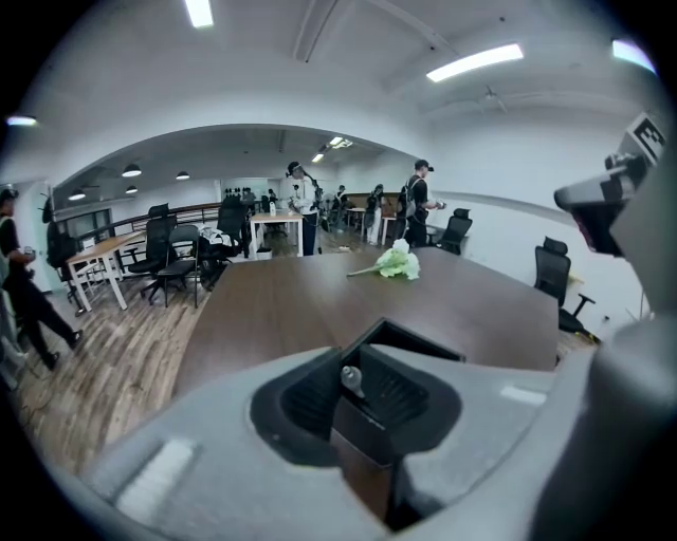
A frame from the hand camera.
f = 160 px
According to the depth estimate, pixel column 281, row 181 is 528.4 cm from the camera.
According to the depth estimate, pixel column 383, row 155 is 415.5 cm from the camera.
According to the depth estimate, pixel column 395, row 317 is 36.6 cm from the camera.
